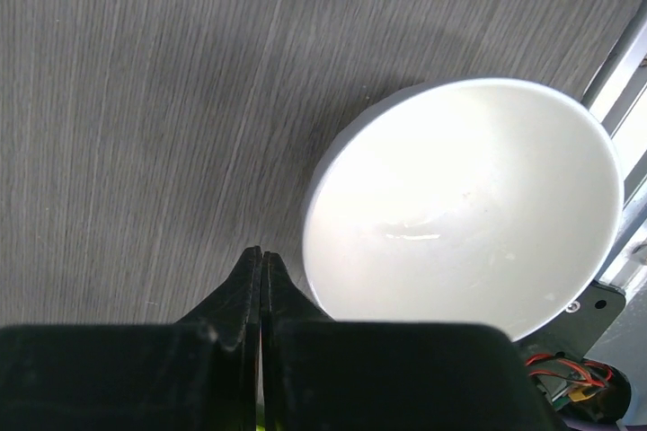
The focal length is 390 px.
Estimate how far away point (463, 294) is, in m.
0.178
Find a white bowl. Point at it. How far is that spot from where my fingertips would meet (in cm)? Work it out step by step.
Where the fingertips would meet: at (261, 260), depth ≈ 14.9 cm
White bowl: at (464, 197), depth ≈ 18.8 cm
Forward = object depth - fingertip depth = 18.8 - 14.9 = 3.9 cm
Right of the fingertips ≈ 9.8 cm
Down from the fingertips ≈ -2.6 cm
Distance = sqrt(forward^2 + right^2 + down^2) = sqrt(3.9^2 + 9.8^2 + (-2.6)^2) = 10.9 cm
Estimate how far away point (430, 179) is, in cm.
19.0
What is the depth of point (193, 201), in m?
0.213
